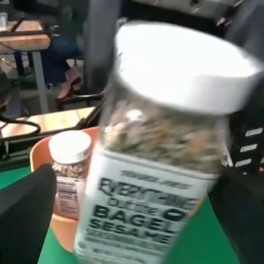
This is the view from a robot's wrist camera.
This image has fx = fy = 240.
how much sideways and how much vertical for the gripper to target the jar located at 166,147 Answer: Move the gripper 10 millimetres to the right and 23 millimetres up.
